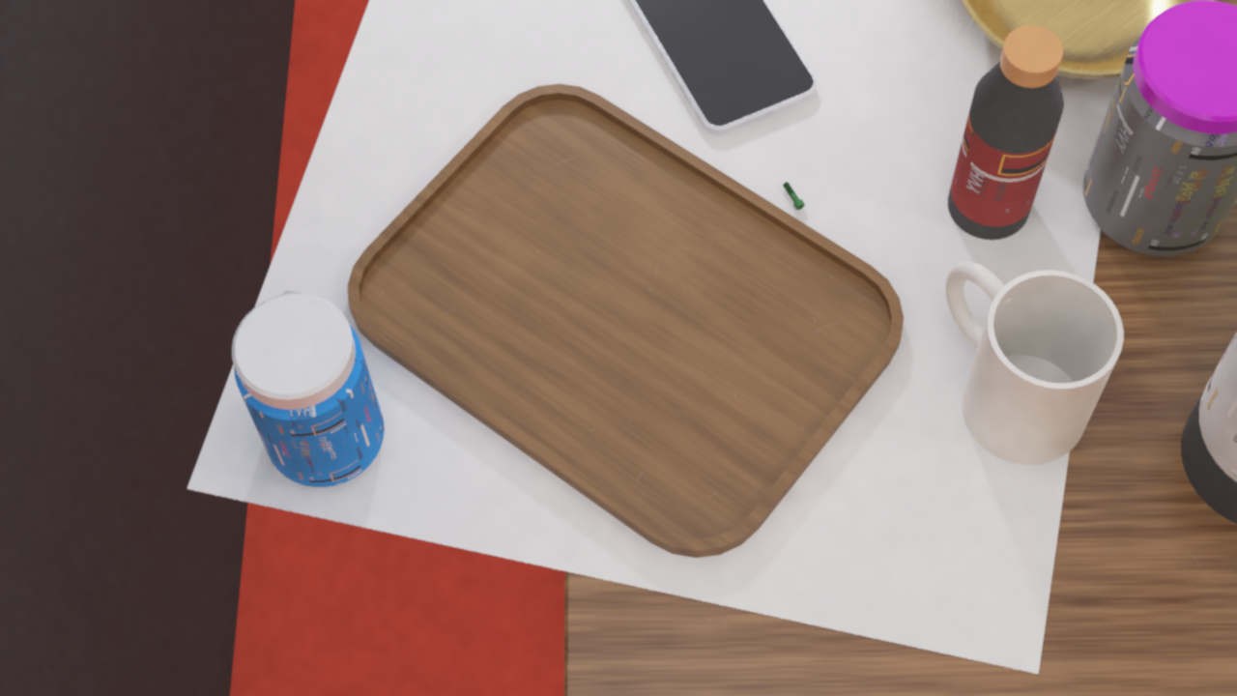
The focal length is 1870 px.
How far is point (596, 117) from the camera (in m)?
1.122
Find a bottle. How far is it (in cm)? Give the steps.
Position in the image: (1008, 136)
Edges: (967, 119), (1051, 145)
Size in pixels = √((1051 − 967)² + (145 − 119)²) = 88 px
True size ≈ 4.7 cm
Distance = focal length × true size / size in pixels = 1870 × 4.7 / 88 = 99.9 cm
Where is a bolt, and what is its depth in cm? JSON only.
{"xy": [793, 196], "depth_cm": 109.0}
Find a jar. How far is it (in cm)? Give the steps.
Position in the image: (308, 390)
Edges: (248, 410), (367, 370)
Size in pixels = √((367 − 248)² + (410 − 370)²) = 126 px
True size ≈ 6.2 cm
Distance = focal length × true size / size in pixels = 1870 × 6.2 / 126 = 92.0 cm
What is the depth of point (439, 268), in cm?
107.5
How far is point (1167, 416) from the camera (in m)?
1.026
